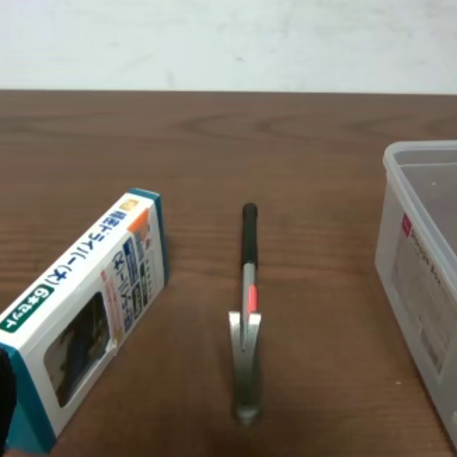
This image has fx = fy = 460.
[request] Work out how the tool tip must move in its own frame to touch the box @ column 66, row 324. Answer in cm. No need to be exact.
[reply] Left 10 cm, down 8 cm, forward 10 cm
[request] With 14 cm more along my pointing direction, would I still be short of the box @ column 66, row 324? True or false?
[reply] False
